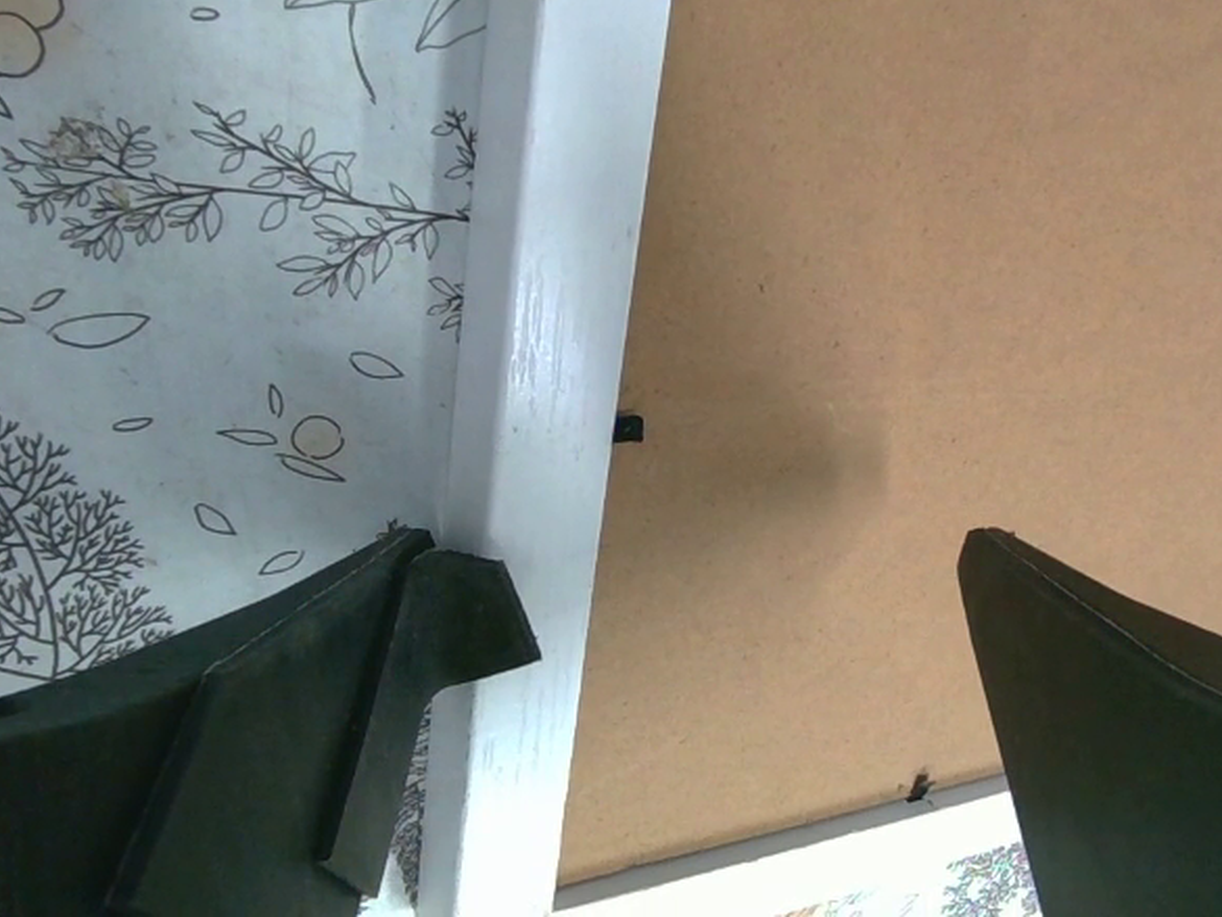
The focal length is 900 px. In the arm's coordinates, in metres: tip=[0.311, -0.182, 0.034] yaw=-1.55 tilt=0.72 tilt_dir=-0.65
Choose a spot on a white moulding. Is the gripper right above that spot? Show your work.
White moulding: pixel (550, 333)
Going straight down, the gripper lands at: (662, 504)
Error right in the picture: about -0.023 m
Error up in the picture: about 0.035 m
Picture right, in the arm's axes = (cos(yaw), sin(yaw)) = (cos(-1.55), sin(-1.55)) = (0.021, -1.000)
Picture up, in the arm's axes = (-sin(yaw), cos(yaw)) = (1.000, 0.021)
Move = error right * picture right + error up * picture up = -0.023 * (0.021, -1.000) + 0.035 * (1.000, 0.021) = (0.035, 0.024) m
Goal = tip + move = (0.311, -0.182) + (0.035, 0.024) = (0.346, -0.158) m
Length of the move = sqrt(0.035^2 + 0.024^2) = 0.042 m
Lined up (within 0.02 m)? 0.042 >= 0.02, so no
